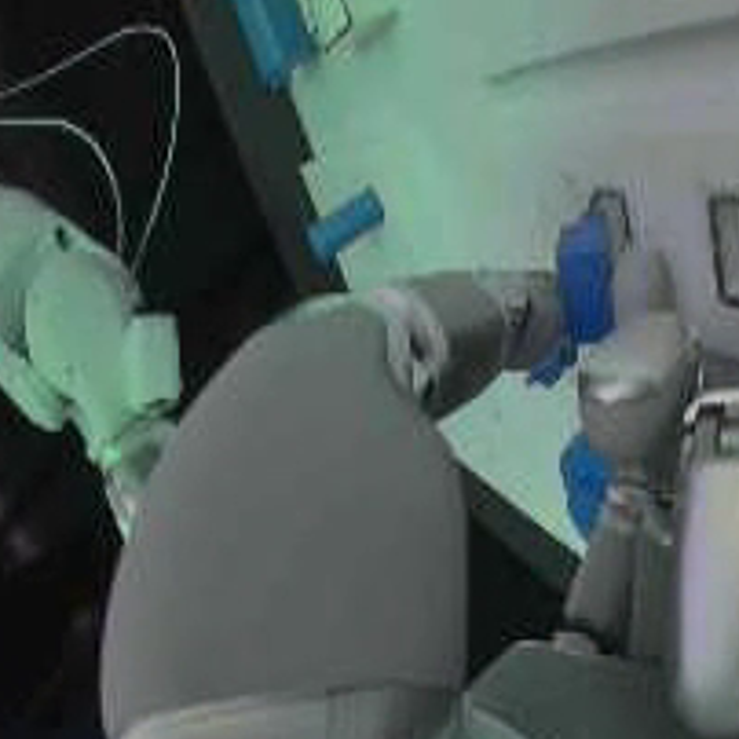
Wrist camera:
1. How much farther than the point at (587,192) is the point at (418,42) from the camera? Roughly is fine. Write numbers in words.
four centimetres
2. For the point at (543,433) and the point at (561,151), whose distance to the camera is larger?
the point at (543,433)
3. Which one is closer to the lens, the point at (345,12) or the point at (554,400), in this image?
the point at (345,12)
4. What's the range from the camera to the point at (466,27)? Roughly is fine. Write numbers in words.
thirteen centimetres
